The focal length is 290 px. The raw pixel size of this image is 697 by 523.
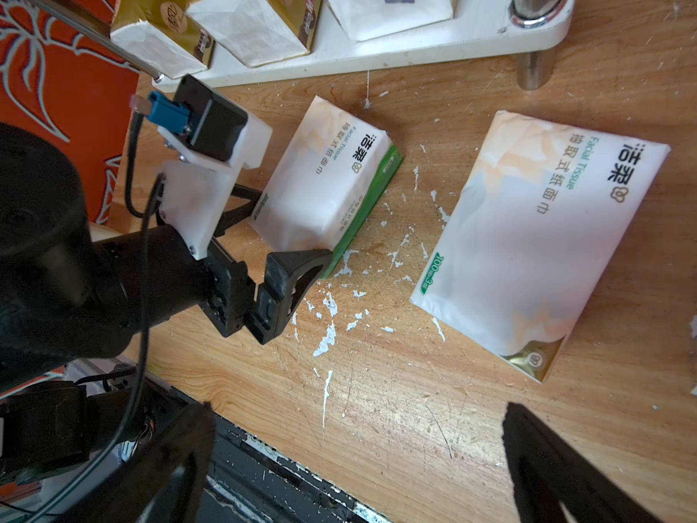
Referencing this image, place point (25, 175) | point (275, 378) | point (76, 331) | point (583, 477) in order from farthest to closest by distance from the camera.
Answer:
point (275, 378), point (76, 331), point (25, 175), point (583, 477)

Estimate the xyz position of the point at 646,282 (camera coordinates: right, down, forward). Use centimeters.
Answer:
(18.8, 1.2, 17.6)

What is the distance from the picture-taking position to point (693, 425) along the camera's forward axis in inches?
6.20

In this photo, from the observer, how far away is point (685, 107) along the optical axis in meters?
0.18

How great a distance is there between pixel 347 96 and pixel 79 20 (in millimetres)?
300

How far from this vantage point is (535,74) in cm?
21.1

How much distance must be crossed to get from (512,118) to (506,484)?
0.754ft

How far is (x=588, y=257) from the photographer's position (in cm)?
15.0

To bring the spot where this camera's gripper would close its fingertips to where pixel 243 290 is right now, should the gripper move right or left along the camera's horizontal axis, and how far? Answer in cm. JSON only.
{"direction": "left", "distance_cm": 8.0}

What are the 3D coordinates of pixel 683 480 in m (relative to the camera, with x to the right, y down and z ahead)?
(0.188, 0.114, 0.157)

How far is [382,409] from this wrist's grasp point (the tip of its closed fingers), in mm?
176

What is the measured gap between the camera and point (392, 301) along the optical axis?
264mm

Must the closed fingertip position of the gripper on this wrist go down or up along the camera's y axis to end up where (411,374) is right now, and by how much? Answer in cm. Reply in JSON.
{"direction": "down", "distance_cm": 3.9}

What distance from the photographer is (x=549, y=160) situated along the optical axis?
0.538ft

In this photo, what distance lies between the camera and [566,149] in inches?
6.32

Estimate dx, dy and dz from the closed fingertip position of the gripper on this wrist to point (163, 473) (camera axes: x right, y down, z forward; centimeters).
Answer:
(-5.0, -0.1, -2.2)

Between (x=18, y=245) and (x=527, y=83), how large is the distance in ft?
1.03

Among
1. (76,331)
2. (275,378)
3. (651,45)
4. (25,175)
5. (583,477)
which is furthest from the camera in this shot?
(275,378)

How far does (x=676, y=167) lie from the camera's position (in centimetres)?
17.5

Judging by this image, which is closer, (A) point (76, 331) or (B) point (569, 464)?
(B) point (569, 464)

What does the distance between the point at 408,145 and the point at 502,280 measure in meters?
0.16

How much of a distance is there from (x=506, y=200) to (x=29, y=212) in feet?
0.75

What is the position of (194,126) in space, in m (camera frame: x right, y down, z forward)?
(-0.090, -0.074, 0.174)

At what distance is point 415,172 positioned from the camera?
0.27 m

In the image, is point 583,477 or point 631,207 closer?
point 583,477

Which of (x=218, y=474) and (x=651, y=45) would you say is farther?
(x=218, y=474)

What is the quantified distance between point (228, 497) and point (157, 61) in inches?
18.84
